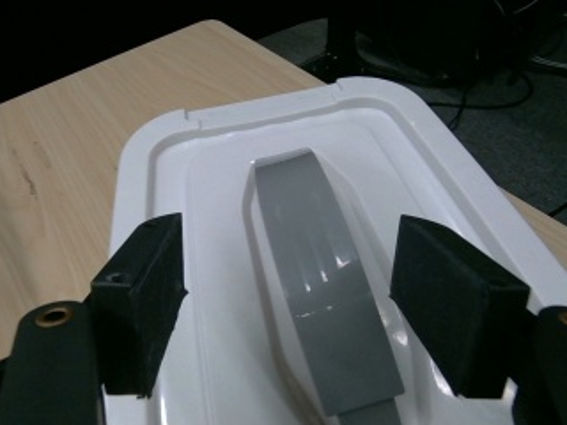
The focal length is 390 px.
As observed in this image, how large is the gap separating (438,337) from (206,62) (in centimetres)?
50.3

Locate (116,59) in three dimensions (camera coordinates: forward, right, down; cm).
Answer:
(53.1, -24.0, -22.0)

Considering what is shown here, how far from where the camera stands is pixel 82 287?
0.30 m

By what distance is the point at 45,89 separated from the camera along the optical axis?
490 mm

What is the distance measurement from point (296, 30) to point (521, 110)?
3.468 feet

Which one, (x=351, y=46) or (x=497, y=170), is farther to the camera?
(x=351, y=46)

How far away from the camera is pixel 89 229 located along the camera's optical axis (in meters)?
0.34

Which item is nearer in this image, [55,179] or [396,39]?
[55,179]

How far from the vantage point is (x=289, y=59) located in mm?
1740

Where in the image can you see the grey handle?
[310,257]

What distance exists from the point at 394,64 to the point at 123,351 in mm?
1785

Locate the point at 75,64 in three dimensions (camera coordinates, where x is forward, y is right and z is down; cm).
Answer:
(77.9, -44.2, -31.5)

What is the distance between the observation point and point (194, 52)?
1.743 ft

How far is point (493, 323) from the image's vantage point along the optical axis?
0.235ft

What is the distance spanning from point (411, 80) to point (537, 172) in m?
0.60

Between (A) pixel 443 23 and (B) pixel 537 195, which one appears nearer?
(B) pixel 537 195

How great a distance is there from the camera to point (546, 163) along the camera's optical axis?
4.306 ft

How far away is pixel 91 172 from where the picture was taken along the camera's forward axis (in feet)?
1.26
